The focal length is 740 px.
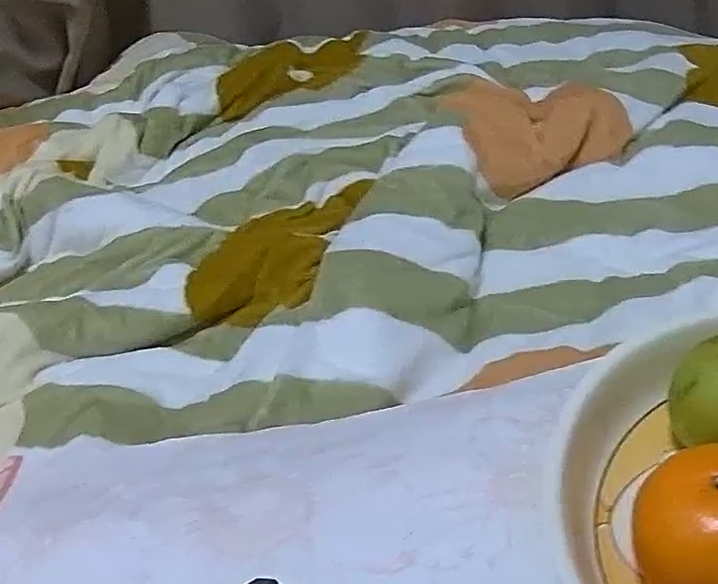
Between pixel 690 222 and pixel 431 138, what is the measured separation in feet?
0.927

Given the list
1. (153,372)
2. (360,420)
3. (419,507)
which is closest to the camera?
(419,507)

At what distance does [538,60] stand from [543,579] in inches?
35.82

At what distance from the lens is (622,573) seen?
0.234 m

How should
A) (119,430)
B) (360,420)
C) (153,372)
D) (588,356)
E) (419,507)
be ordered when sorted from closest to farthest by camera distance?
(419,507) → (360,420) → (588,356) → (119,430) → (153,372)

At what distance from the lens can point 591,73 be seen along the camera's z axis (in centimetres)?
93.1

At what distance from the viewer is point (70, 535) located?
0.298m

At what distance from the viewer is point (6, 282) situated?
82.4 cm

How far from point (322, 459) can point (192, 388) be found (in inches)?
13.43

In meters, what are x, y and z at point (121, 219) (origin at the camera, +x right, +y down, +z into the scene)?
(-0.268, -0.087, 0.796)

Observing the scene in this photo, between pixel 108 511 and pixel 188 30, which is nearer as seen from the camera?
pixel 108 511

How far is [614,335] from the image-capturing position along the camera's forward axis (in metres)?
0.555

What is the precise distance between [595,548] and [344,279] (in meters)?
0.400

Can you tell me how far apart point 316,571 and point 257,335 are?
37.1 cm

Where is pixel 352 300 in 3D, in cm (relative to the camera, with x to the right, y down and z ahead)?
(-0.5, 0.7, 59.4)

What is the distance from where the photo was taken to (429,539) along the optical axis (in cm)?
26.7

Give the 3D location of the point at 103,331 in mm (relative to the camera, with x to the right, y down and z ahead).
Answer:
(-247, 29, 680)

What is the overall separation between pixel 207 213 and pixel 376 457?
0.571 m

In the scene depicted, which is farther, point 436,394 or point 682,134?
point 682,134

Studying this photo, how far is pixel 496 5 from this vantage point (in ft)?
4.248

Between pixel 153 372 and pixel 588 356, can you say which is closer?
pixel 588 356

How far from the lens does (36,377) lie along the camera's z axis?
0.660 metres

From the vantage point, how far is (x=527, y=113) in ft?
2.758
